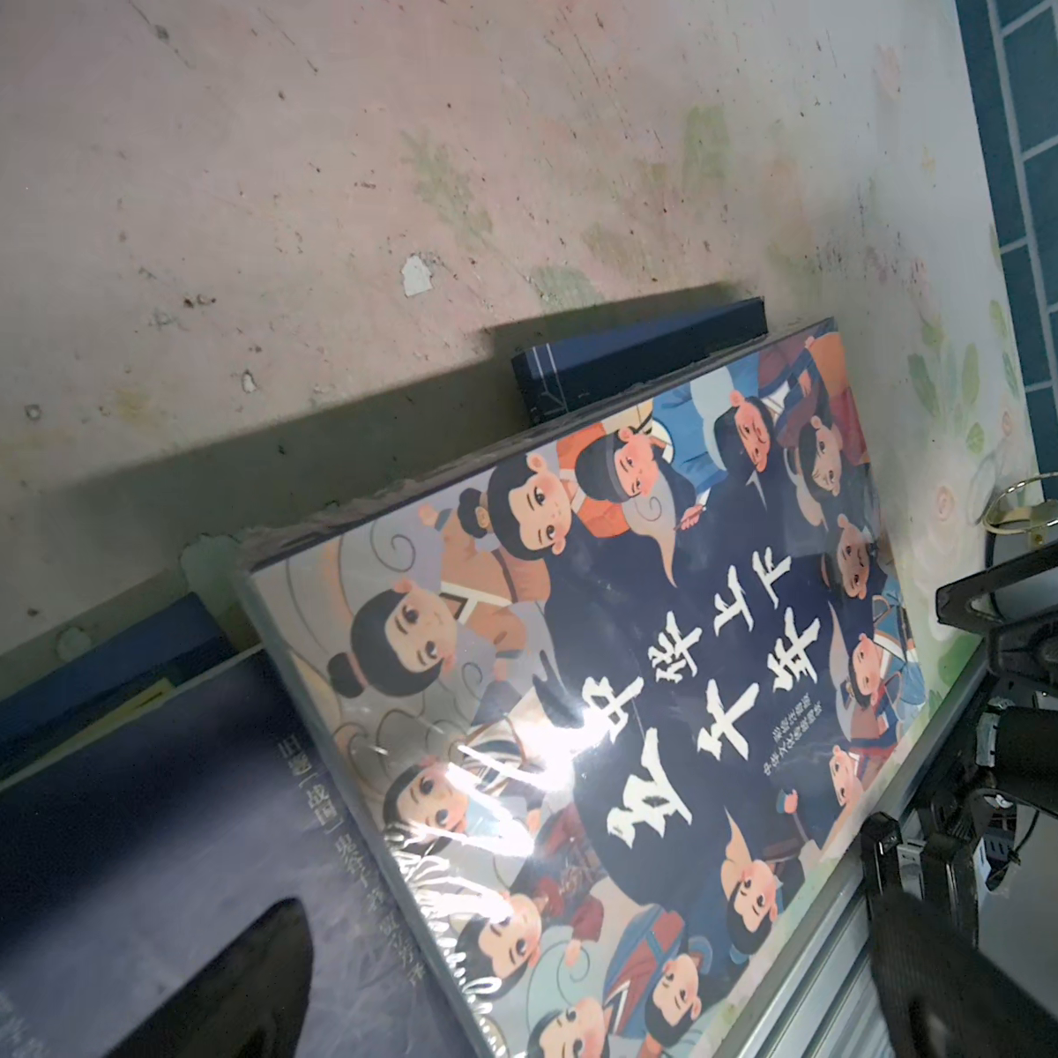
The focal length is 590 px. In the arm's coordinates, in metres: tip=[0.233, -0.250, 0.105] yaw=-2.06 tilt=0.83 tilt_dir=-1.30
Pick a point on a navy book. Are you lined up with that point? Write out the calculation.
Navy book: at (9, 935)
Spot straight below the gripper: (437, 833)
Gap right in the image ~ -0.073 m
Gap up in the image ~ -0.008 m
Image right, in the arm's axes = (cos(yaw), sin(yaw)) = (cos(-2.06), sin(-2.06)) = (-0.470, -0.883)
Image up, in the arm's axes = (-sin(yaw), cos(yaw)) = (0.883, -0.470)
Move = gap right * image right + gap up * image up = -0.073 * (-0.470, -0.883) + (-0.008) * (0.883, -0.470) = (0.027, 0.068) m
Goal = tip + move = (0.233, -0.250) + (0.027, 0.068) = (0.260, -0.182) m
Distance to move = sqrt(0.027**2 + 0.068**2) = 0.073 m
Lined up (within 0.02 m)? 0.073 >= 0.02, so no
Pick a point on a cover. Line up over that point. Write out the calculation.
Cover: at (603, 670)
Spot straight below the gripper: (437, 833)
Gap right in the image ~ 0.047 m
Gap up in the image ~ 0.032 m
Image right, in the arm's axes = (cos(yaw), sin(yaw)) = (cos(-2.06), sin(-2.06)) = (-0.470, -0.883)
Image up, in the arm's axes = (-sin(yaw), cos(yaw)) = (0.883, -0.470)
Move = gap right * image right + gap up * image up = 0.047 * (-0.470, -0.883) + 0.032 * (0.883, -0.470) = (0.006, -0.057) m
Goal = tip + move = (0.233, -0.250) + (0.006, -0.057) = (0.239, -0.307) m
Distance to move = sqrt(0.006**2 + (-0.057)**2) = 0.057 m
Lined up already (within 0.02 m)? 0.057 >= 0.02, so no
